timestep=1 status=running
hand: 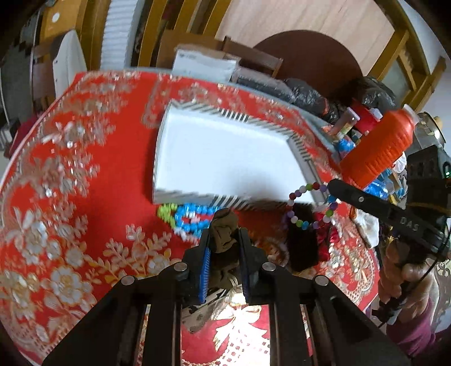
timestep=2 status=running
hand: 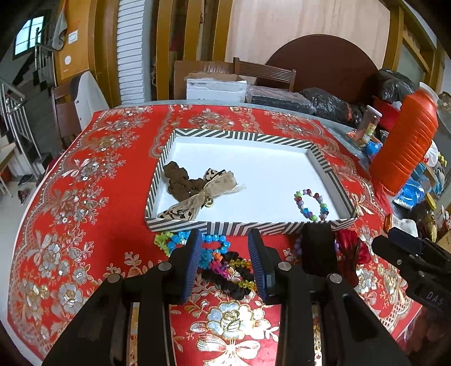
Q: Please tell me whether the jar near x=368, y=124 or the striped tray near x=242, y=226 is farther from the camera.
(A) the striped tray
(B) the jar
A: (B) the jar
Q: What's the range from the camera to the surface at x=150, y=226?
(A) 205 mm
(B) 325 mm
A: (A) 205 mm
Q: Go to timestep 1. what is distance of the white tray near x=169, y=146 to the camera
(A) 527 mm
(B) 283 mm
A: (B) 283 mm
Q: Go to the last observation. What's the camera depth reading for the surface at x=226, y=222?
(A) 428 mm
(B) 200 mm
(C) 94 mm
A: (B) 200 mm
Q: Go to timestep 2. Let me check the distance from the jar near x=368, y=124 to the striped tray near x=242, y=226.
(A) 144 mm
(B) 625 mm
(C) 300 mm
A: (B) 625 mm
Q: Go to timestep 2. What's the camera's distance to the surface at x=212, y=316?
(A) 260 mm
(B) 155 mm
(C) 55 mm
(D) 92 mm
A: (B) 155 mm
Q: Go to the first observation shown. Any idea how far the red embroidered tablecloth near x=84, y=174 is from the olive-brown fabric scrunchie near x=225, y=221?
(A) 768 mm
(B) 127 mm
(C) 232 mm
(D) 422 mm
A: (C) 232 mm
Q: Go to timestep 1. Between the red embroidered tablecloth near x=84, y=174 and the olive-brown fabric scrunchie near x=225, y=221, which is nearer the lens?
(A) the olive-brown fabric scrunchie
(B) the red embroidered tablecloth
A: (A) the olive-brown fabric scrunchie
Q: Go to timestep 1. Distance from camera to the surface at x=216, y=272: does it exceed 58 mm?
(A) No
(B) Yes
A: (B) Yes
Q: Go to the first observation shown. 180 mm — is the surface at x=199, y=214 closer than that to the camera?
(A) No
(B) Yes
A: (A) No
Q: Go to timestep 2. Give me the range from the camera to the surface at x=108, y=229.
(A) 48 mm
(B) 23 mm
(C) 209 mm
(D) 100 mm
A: (C) 209 mm
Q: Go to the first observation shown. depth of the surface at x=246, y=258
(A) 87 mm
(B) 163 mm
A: (A) 87 mm
